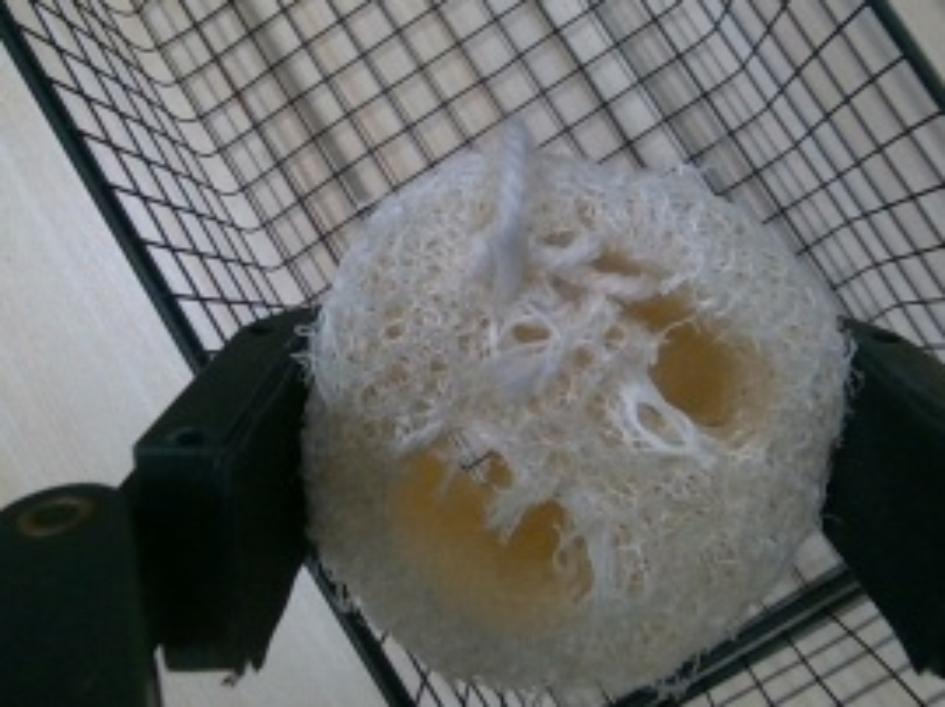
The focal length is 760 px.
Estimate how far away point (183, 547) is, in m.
0.066
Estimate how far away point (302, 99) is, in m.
0.228
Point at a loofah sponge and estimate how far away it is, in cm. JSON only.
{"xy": [575, 362], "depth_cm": 6.9}
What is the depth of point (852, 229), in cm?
21.1
